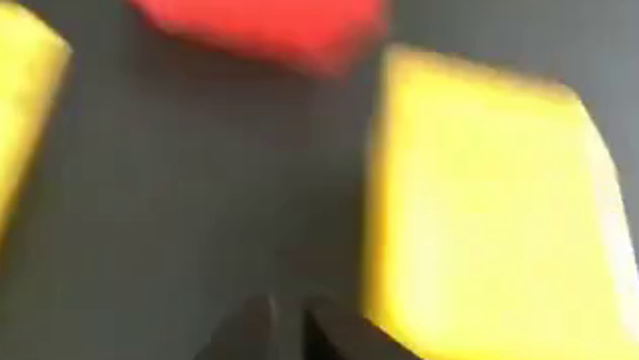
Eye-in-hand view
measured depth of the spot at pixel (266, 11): 407 mm.
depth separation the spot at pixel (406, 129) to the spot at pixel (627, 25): 225 mm.
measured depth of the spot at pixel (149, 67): 388 mm.
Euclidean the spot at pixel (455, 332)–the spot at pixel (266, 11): 229 mm.
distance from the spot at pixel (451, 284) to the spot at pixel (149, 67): 217 mm.
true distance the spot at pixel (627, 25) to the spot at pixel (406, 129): 316 mm.
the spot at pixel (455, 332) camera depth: 276 mm.
